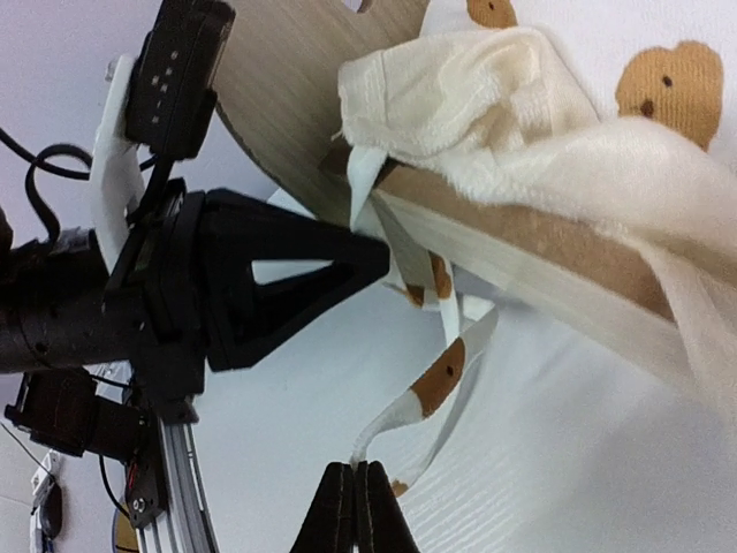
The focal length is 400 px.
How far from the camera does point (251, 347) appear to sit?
0.504ft

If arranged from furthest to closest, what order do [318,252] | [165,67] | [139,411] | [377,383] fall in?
[139,411], [377,383], [318,252], [165,67]

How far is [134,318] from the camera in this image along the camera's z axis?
10.6cm

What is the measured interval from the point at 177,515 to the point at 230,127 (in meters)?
0.331

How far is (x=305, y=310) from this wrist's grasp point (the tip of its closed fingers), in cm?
8.2

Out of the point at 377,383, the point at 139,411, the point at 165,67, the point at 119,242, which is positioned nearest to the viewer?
the point at 165,67

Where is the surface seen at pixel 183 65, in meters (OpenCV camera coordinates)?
(-0.051, -0.062, 0.096)

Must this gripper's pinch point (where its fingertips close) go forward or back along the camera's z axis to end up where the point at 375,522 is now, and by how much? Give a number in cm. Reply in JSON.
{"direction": "back", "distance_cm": 2.7}

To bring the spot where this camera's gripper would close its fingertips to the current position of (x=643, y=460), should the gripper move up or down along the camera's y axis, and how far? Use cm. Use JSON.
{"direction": "down", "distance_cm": 3.2}

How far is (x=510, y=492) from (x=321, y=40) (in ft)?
0.762

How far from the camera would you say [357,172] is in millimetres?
135

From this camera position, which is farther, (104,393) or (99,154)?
(104,393)

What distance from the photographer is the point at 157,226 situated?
0.131 m

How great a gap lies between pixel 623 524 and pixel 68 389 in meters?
0.423

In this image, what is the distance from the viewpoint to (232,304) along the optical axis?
0.146m

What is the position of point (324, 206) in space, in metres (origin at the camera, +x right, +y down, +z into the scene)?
(-0.017, -0.034, 0.185)

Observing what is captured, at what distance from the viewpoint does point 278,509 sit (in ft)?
0.805

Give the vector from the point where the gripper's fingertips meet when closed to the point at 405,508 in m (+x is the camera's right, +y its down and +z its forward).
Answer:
(0.026, 0.078, 0.103)

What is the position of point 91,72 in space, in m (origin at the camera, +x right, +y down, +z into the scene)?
(-0.284, -0.217, 0.313)

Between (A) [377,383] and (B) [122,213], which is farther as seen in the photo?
(A) [377,383]

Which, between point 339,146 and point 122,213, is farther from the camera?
point 339,146

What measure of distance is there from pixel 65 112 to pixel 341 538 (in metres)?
0.467

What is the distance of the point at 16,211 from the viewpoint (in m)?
0.341

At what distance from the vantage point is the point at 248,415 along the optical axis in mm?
311

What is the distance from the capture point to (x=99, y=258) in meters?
0.130

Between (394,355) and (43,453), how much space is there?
0.756 meters

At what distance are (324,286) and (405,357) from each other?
0.104 meters
